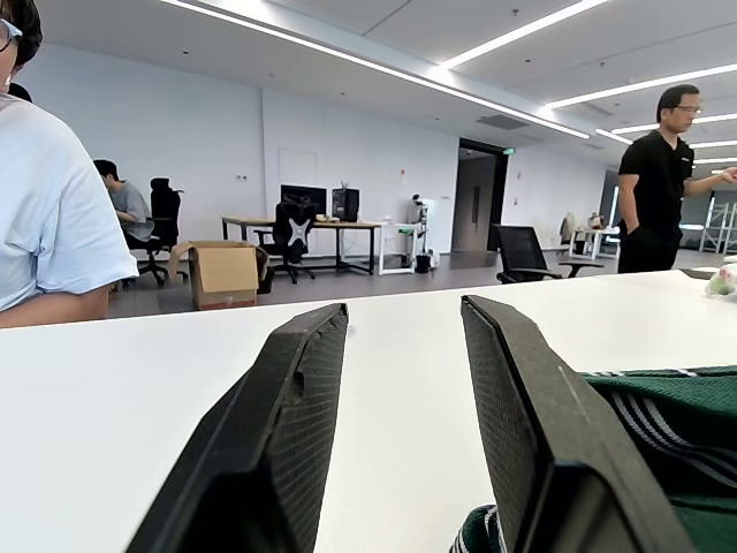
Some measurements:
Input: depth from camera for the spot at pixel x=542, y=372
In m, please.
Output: 0.062
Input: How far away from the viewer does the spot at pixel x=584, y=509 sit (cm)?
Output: 5.0
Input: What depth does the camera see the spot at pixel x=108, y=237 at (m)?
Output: 0.694
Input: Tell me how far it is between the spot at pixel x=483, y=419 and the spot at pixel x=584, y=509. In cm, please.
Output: 3.1
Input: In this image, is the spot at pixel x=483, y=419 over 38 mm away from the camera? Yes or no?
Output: yes
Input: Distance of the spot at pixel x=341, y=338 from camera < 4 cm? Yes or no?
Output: no
